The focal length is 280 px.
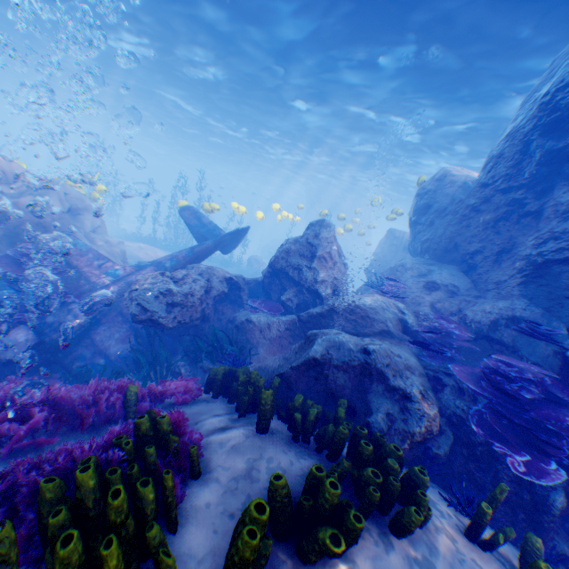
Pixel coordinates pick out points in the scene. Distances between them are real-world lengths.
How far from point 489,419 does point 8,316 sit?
10.6 metres

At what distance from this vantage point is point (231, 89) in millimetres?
19016

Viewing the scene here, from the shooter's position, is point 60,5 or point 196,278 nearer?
point 196,278

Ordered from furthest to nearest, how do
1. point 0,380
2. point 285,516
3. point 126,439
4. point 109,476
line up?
point 0,380
point 126,439
point 285,516
point 109,476

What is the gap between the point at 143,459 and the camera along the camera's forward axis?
2.81 meters

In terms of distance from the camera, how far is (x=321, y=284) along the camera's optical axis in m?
8.95

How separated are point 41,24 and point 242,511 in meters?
27.2

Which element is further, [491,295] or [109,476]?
[491,295]

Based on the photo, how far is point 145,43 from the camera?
1622cm

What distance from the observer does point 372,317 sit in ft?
23.6

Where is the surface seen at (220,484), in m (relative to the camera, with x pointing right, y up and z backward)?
(-0.67, -2.11, -3.00)

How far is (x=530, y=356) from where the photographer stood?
5777mm

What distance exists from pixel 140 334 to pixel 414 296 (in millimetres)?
8588

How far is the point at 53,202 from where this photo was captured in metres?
9.80

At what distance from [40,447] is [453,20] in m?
15.5

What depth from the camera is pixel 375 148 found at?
2250 cm

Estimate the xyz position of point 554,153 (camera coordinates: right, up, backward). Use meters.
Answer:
(6.50, 3.16, -6.86)

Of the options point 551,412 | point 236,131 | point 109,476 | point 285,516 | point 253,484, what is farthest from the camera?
point 236,131

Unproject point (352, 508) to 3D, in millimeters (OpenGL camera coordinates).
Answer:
(636, -2099, -2660)

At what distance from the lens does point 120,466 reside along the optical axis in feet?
8.01

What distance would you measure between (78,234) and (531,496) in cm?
1337

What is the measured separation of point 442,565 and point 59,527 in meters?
3.28

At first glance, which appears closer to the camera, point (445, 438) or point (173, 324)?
point (445, 438)
